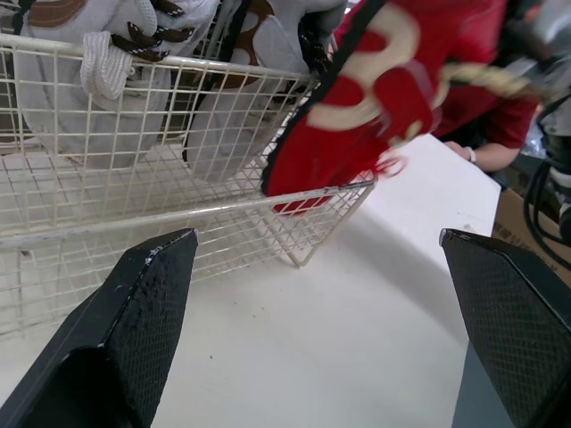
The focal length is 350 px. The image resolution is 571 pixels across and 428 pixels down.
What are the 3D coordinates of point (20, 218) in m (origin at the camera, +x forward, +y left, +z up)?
(0.209, 0.162, -0.003)

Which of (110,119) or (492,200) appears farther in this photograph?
(492,200)

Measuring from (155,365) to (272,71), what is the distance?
165mm

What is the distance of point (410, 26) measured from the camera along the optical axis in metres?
0.139

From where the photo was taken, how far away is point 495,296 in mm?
75

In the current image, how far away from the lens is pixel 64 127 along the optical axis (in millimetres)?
159

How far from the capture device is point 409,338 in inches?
11.53

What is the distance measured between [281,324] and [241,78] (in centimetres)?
16.4

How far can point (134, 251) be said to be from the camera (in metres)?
0.076

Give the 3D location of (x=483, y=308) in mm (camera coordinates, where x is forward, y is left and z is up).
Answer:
(80, -44, -22)

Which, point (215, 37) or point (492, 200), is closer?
point (215, 37)

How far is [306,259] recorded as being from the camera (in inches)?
11.61

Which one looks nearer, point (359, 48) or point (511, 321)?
point (511, 321)

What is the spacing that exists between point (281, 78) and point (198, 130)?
62mm

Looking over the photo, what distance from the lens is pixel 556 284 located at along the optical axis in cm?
6.5

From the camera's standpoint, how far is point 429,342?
29.9 cm

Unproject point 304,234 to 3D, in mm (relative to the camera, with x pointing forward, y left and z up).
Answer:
(310, -14, -20)

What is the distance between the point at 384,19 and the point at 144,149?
13.5cm

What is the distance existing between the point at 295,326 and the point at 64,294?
0.484 ft

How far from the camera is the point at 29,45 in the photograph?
4.81 inches

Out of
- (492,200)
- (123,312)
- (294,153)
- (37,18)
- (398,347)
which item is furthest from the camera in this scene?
(492,200)

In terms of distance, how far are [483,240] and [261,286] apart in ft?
0.643

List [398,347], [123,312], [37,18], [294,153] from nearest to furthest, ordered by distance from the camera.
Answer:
1. [123,312]
2. [37,18]
3. [294,153]
4. [398,347]
